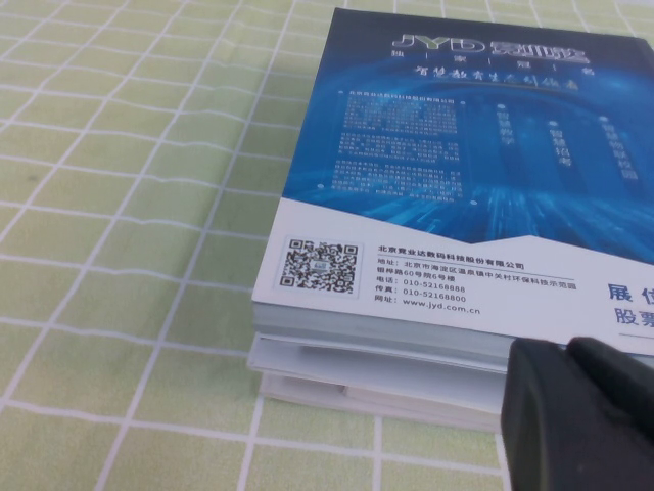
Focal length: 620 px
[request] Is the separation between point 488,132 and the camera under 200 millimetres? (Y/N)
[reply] N
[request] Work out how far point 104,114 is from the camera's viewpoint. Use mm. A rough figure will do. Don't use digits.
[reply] four hundred eight millimetres
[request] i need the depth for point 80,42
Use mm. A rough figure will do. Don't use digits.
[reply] four hundred eighty-six millimetres
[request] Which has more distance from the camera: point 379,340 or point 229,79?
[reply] point 229,79
